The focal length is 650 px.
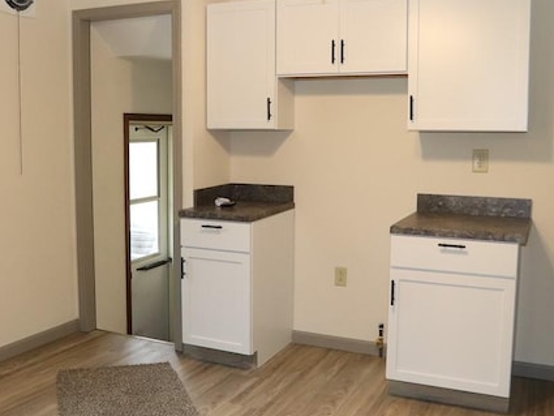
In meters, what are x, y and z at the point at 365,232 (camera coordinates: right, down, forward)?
(0.53, 0.15, 3.95)

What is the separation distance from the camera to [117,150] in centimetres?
457

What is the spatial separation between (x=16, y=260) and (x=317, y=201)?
1.84 m

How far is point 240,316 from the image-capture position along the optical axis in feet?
11.9

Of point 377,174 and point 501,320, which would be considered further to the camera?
point 377,174

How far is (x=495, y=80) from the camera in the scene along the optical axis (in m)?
3.25

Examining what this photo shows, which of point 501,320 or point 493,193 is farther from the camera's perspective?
point 493,193

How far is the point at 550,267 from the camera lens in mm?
3588

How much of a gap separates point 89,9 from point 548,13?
8.69 feet

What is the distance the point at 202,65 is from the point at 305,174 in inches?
36.1

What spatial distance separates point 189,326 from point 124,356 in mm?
437

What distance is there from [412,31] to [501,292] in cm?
138

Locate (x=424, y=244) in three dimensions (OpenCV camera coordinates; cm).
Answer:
(71, 17, 316)

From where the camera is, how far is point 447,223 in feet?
10.9

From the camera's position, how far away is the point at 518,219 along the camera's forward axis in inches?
139

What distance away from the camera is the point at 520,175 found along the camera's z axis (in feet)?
11.7

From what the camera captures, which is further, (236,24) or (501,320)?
(236,24)

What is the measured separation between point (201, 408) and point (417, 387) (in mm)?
1082

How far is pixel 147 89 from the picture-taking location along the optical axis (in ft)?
15.9

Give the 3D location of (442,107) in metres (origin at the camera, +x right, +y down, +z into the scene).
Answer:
(0.85, -0.52, 3.37)

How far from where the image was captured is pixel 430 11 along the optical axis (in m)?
3.33
